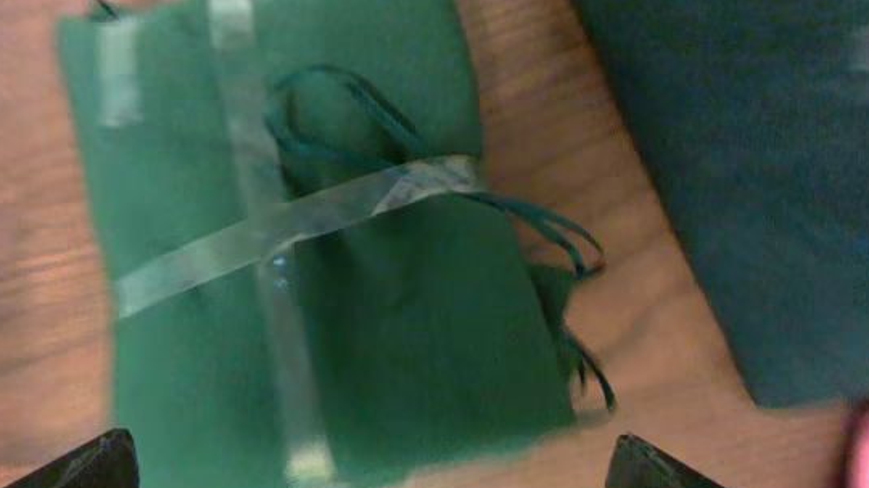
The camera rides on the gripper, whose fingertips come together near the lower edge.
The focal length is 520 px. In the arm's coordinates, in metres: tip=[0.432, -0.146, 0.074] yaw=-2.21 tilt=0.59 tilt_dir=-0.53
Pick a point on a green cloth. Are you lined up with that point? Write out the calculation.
Green cloth: at (443, 361)
Where the gripper would land: (384, 441)
Error right in the image ≈ 0.015 m
Error up in the image ≈ 0.021 m
Image right, in the arm's axes = (cos(yaw), sin(yaw)) = (cos(-2.21), sin(-2.21)) = (-0.597, -0.803)
Image up, in the arm's axes = (-sin(yaw), cos(yaw)) = (0.803, -0.597)
Move = error right × image right + error up × image up = 0.015 × (-0.597, -0.803) + 0.021 × (0.803, -0.597) = (0.008, -0.025) m
Goal = tip + move = (0.432, -0.146) + (0.008, -0.025) = (0.440, -0.171) m
Distance to move = √(0.008² + (-0.025)²) = 0.026 m
Lined up (within 0.02 m)? 0.026 ≥ 0.02, so no
